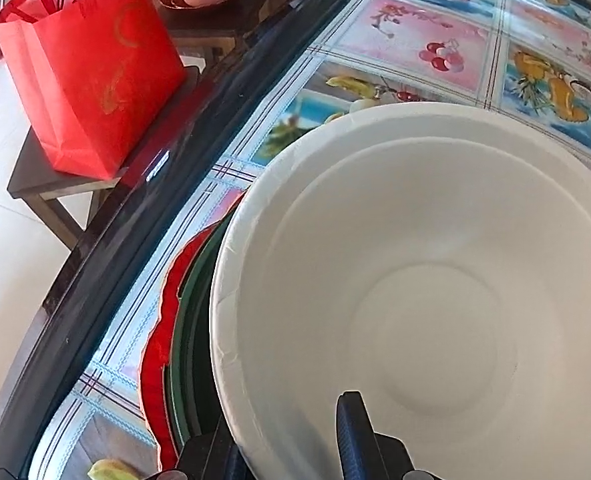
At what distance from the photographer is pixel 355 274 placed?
14.6 centimetres

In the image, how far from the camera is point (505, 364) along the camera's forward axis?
0.138 metres

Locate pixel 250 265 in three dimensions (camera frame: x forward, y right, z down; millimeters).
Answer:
(110, -12, 7)

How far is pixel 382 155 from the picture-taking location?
135mm

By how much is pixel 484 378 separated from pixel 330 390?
0.201ft

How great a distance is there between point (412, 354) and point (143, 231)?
0.525ft

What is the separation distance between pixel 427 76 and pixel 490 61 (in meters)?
0.079

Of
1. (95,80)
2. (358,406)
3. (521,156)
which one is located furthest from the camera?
(95,80)

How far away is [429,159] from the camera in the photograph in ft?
0.453

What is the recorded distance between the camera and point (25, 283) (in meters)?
1.017

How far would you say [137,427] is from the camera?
0.555 feet

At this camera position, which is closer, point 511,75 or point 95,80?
point 511,75

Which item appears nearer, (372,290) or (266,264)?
(266,264)

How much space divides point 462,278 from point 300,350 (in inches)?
2.87

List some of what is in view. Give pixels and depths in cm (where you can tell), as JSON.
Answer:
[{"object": "dark green plate", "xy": [197, 376]}, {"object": "red bag", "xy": [89, 63], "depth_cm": 43.6}, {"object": "red plate", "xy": [155, 351], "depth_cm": 14.2}, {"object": "white bowls", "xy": [437, 297], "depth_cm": 15.1}, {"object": "stool", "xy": [49, 190], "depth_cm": 61.2}]

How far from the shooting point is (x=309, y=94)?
284 mm

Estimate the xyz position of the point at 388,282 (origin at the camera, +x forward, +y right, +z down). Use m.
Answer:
(0.152, 0.035, 0.016)

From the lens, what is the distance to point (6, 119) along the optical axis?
1.412 m
